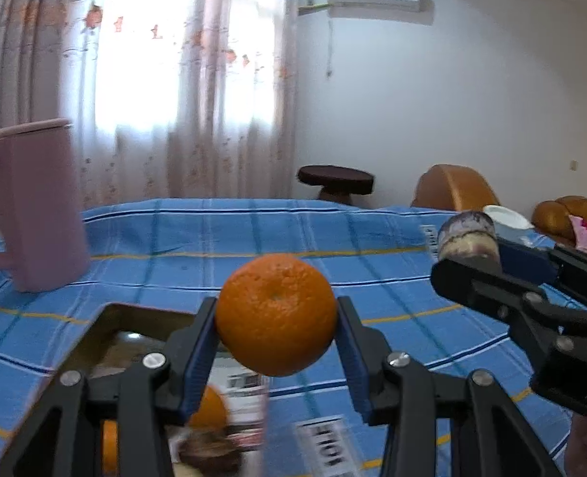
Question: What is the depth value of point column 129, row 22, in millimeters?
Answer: Depth: 794 mm.

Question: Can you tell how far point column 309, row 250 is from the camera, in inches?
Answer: Its depth is about 17.5 in.

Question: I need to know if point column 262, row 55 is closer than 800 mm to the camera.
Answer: no

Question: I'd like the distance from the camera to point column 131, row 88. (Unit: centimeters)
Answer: It's about 95.4 cm away.

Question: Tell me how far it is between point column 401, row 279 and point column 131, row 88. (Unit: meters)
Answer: About 1.194 m.

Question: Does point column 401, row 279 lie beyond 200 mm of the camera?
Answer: yes

